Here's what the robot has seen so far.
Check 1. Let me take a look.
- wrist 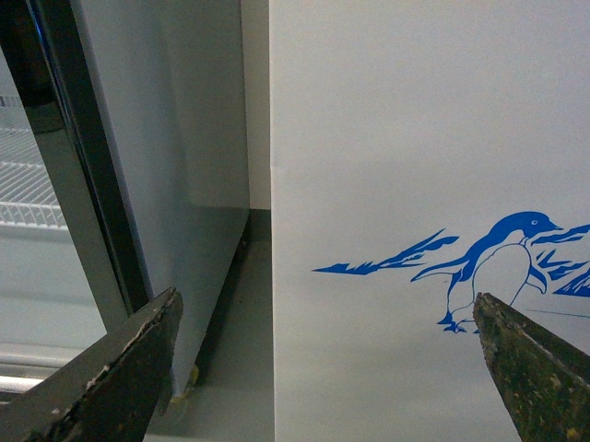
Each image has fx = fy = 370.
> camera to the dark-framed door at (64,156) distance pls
The dark-framed door at (64,156) has a depth from the camera of 11.5 inches.
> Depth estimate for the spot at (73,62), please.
The spot at (73,62) is at a depth of 10.7 inches.
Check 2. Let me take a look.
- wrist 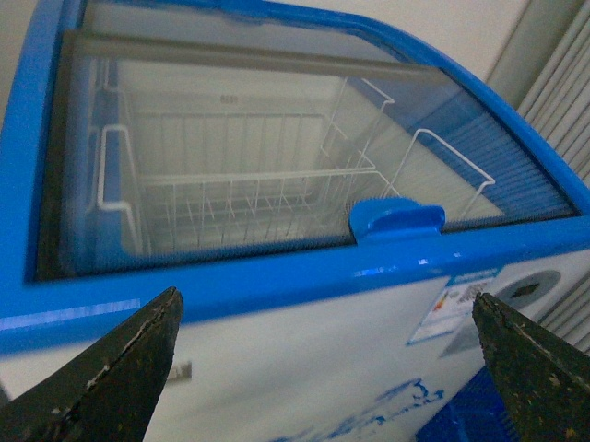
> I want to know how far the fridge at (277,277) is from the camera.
The fridge at (277,277) sits 9.0 inches from the camera.
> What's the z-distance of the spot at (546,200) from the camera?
The camera is separated from the spot at (546,200) by 15.5 inches.
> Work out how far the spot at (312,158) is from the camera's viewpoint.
The depth of the spot at (312,158) is 31.8 inches.
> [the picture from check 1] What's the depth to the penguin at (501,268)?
The scene depth at the penguin at (501,268) is 11.5 inches.
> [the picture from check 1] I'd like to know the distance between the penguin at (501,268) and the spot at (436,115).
As the crow flies, the penguin at (501,268) to the spot at (436,115) is 5.7 inches.
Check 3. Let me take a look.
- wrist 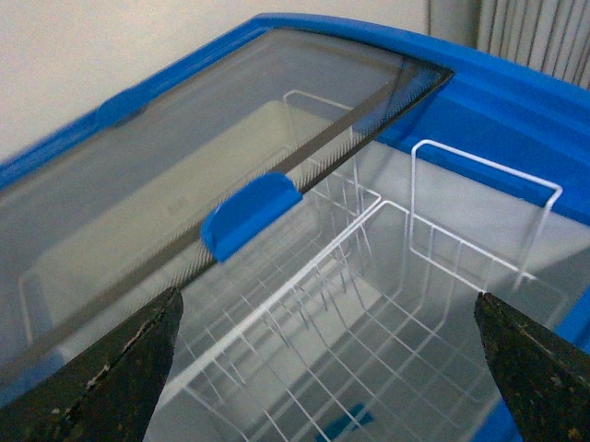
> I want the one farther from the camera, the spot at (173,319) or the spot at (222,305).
Given the spot at (173,319) and the spot at (222,305), the farther one from the lens is the spot at (222,305).
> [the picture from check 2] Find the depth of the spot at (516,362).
The distance between the lens and the spot at (516,362) is 3.3 inches.
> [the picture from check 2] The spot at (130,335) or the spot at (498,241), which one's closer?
Looking at the spot at (498,241) and the spot at (130,335), the camera sits closer to the spot at (130,335).
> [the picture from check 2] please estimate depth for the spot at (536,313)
The photo places the spot at (536,313) at a depth of 17.5 inches.
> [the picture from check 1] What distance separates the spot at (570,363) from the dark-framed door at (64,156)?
In the real scene, the spot at (570,363) and the dark-framed door at (64,156) are separated by 13.2 inches, point to point.
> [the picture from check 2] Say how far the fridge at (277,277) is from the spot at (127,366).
The real-world distance between the fridge at (277,277) and the spot at (127,366) is approximately 6.2 inches.
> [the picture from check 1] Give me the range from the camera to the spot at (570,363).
The camera is separated from the spot at (570,363) by 2.8 inches.
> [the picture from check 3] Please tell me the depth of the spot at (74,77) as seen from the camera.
The spot at (74,77) sits 17.9 inches from the camera.
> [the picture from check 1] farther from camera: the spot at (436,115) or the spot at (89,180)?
Between the spot at (436,115) and the spot at (89,180), the object deeper in the scene is the spot at (89,180).
